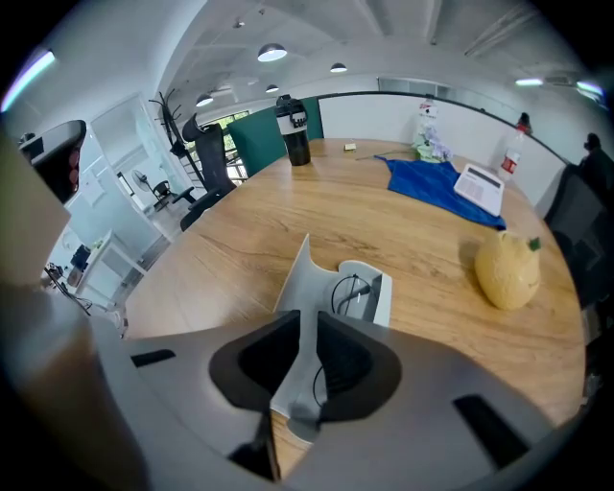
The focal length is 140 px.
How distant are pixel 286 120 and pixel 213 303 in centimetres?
44.6

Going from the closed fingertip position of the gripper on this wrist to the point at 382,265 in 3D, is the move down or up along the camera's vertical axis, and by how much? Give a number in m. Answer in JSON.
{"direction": "up", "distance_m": 0.025}

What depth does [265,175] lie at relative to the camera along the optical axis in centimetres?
43.3

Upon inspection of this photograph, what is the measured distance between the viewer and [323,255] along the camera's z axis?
0.635 ft

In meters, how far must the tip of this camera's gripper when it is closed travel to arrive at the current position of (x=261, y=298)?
0.079

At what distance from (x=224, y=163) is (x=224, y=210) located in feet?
2.638

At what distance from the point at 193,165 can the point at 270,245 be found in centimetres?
197.4

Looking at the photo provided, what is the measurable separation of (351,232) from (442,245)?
13.8cm

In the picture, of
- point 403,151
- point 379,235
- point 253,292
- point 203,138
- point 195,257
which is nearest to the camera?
point 253,292

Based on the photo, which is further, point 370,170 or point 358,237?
point 370,170

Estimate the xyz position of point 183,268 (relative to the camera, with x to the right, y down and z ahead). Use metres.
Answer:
(-0.236, 0.049, 0.225)

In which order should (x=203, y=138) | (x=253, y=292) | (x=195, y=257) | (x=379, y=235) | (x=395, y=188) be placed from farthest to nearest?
(x=203, y=138) → (x=395, y=188) → (x=195, y=257) → (x=379, y=235) → (x=253, y=292)

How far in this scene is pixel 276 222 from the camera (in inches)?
10.13

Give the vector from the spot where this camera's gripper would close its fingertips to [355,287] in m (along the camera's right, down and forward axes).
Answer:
(0.061, -0.003, 0.048)

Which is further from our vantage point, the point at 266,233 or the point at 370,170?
the point at 370,170

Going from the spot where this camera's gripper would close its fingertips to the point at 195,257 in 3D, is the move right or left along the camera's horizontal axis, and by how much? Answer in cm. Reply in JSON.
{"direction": "left", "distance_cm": 20.9}

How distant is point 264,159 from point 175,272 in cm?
93.6

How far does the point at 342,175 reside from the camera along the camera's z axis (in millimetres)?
337

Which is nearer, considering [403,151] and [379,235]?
[379,235]

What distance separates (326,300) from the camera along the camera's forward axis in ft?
0.499

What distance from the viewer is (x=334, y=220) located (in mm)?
236

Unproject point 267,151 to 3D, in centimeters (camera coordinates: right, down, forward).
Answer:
(-26.8, -60.4, 85.3)

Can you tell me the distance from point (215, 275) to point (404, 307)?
0.257m

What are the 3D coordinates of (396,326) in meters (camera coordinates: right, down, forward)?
(0.089, 0.084, 0.119)

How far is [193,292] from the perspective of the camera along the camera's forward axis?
18.6 centimetres

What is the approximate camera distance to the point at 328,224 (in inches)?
9.11

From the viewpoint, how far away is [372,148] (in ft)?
1.508
